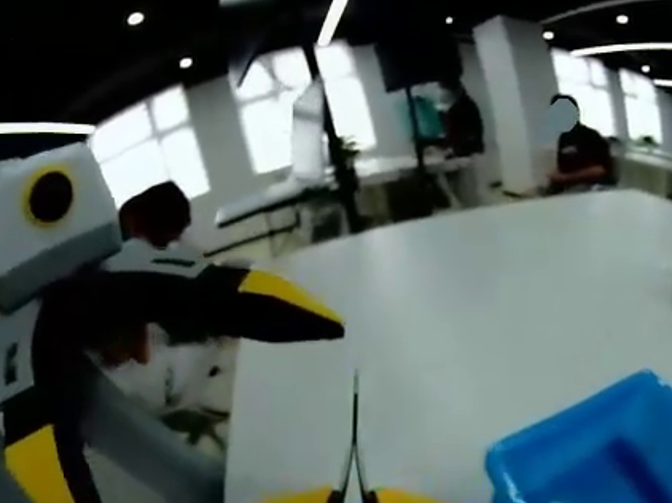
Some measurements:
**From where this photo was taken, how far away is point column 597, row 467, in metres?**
0.123 m

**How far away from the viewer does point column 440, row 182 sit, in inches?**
89.3 in

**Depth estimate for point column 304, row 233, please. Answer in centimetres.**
224.2 cm

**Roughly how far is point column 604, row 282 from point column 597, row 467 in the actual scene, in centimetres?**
28.0 cm

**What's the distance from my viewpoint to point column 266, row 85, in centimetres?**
381.9 cm

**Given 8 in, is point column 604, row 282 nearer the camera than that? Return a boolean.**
False

